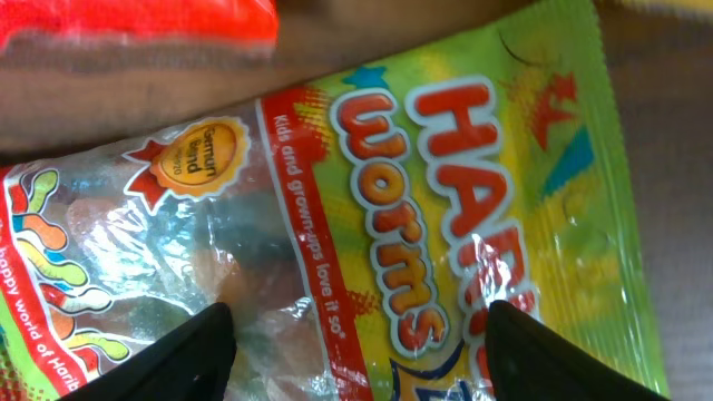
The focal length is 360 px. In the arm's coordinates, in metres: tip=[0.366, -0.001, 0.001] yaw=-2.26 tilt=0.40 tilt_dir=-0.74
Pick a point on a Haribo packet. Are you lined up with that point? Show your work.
Haribo packet: pixel (399, 195)
Going straight down, the gripper lands at: (352, 331)
Gap right in the picture ≈ 0.012 m
Gap up in the picture ≈ 0.036 m
Picture right, in the arm's axes = (cos(yaw), sin(yaw)) = (cos(-2.26), sin(-2.26)) = (-0.636, -0.772)
Picture up, in the arm's axes = (-sin(yaw), cos(yaw)) = (0.772, -0.636)
Move = gap right · picture right + gap up · picture up = 0.012 · (-0.636, -0.772) + 0.036 · (0.772, -0.636) = (0.020, -0.032) m
Target = tip + move = (0.366, -0.001) + (0.020, -0.032) = (0.386, -0.033) m
Distance to move = √(0.020² + (-0.032)²) = 0.038 m
Lined up (within 0.02 m)? 0.038 ≥ 0.02, so no
